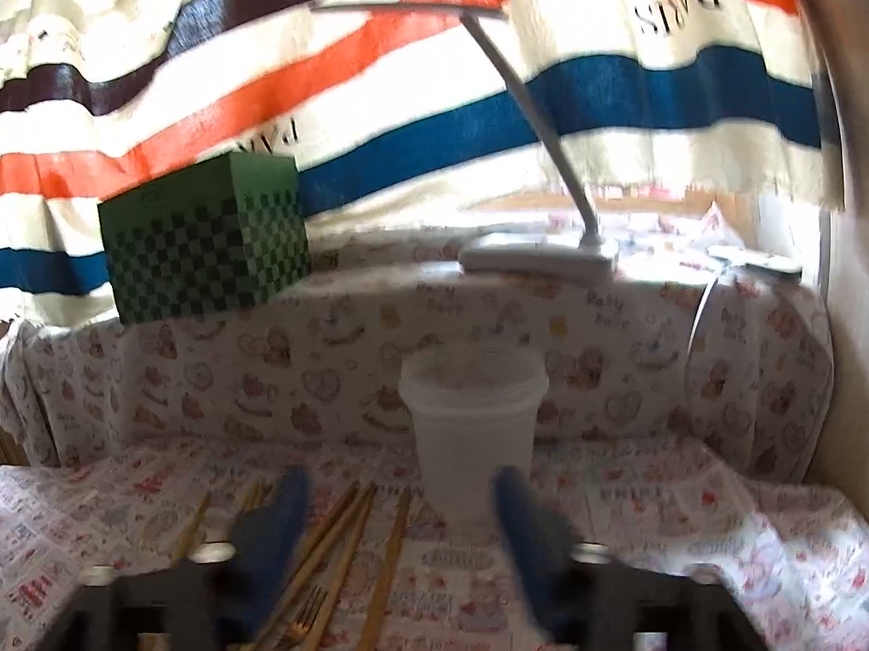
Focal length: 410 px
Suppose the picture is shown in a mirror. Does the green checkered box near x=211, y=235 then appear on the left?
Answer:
no
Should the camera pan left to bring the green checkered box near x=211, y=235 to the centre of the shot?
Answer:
yes
